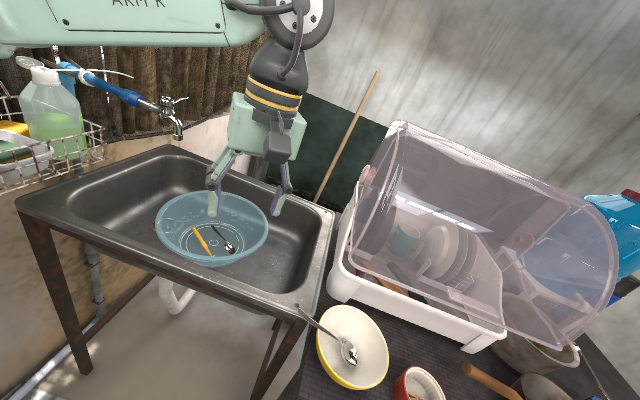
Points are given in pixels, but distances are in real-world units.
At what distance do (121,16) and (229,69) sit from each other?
1.121 m

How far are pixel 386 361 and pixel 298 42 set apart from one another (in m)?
0.528

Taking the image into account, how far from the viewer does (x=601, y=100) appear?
1707 mm

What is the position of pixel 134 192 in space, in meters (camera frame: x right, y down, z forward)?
(-0.538, -0.022, 0.677)

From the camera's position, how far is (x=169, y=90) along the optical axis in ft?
2.820

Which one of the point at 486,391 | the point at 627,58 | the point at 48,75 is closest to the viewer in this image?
the point at 48,75

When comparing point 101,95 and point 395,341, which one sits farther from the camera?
point 101,95

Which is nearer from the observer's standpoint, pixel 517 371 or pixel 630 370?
pixel 517 371

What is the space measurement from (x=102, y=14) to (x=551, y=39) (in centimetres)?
244.6

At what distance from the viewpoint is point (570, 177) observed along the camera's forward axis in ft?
6.516

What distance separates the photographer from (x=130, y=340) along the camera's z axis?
0.958 meters

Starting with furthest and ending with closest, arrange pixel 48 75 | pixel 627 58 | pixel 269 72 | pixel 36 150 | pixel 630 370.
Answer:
pixel 627 58 > pixel 630 370 > pixel 36 150 > pixel 48 75 > pixel 269 72

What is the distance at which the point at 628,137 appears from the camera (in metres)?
1.709

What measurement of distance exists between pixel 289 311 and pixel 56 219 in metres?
0.480

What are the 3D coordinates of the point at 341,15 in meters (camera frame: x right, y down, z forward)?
(0.159, -1.364, 1.723)

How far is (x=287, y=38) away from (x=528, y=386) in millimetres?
860

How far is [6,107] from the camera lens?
47.3 centimetres

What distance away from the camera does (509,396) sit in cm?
45.6

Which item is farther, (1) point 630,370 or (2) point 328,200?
(2) point 328,200

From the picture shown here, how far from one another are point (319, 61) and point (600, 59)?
1960 millimetres

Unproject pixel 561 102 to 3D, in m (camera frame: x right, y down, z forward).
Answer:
(1.815, -0.733, 1.752)

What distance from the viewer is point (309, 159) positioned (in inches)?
90.53

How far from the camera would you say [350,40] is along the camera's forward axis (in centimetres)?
178.6
